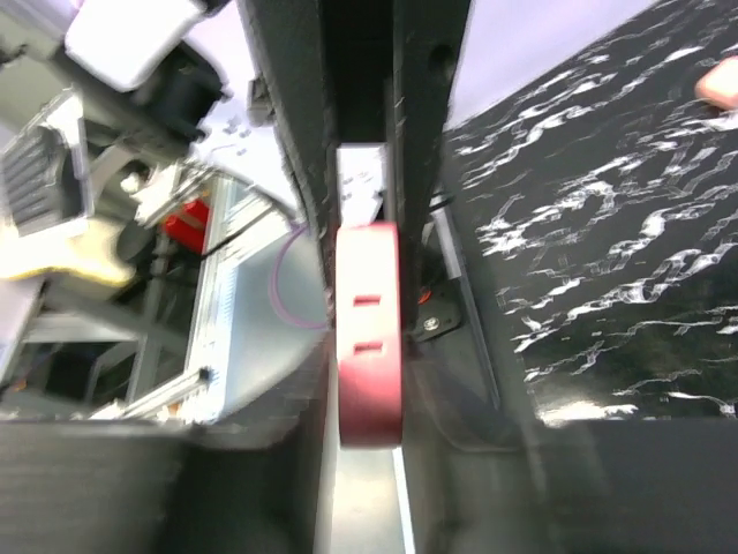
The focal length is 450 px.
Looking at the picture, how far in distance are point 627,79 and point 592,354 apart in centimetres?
36.6

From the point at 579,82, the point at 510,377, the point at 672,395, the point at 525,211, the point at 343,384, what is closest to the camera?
the point at 343,384

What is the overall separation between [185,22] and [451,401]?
0.956 feet

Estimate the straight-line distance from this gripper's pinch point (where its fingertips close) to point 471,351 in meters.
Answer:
0.400

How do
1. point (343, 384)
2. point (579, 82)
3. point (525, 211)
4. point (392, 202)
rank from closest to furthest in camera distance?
point (343, 384) → point (392, 202) → point (525, 211) → point (579, 82)

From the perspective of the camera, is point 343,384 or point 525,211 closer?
point 343,384

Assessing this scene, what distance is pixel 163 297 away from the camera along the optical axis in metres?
2.607

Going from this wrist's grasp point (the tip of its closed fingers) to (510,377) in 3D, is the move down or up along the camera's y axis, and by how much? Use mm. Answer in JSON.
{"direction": "down", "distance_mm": 84}

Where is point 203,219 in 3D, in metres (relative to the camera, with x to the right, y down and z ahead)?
(-0.995, -0.363, 2.635)

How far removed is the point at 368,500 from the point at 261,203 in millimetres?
704

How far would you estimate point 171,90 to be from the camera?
1.321 ft

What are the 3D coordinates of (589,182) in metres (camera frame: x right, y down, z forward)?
(0.257, -0.117, 0.533)

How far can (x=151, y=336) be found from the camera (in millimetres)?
2330

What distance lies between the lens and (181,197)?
4.383 ft

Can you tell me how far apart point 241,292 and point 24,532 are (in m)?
0.900

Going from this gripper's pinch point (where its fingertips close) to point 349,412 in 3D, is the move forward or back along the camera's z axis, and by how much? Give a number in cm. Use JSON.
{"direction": "back", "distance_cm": 3.5}

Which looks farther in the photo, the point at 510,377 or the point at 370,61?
the point at 510,377

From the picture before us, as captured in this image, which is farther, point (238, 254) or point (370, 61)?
point (238, 254)

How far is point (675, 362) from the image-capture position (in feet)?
1.308

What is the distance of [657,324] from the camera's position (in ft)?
1.381

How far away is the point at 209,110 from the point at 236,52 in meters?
0.240

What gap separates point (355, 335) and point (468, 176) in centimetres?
58.7

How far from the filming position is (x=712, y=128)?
0.472 m

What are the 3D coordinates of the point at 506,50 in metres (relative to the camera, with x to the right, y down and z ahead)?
(0.206, -0.357, 0.692)

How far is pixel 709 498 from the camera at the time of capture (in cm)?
3.0

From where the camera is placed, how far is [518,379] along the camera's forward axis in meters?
0.481

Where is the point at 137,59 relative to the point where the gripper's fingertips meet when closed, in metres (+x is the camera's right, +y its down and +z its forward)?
(-0.172, -0.183, 0.181)
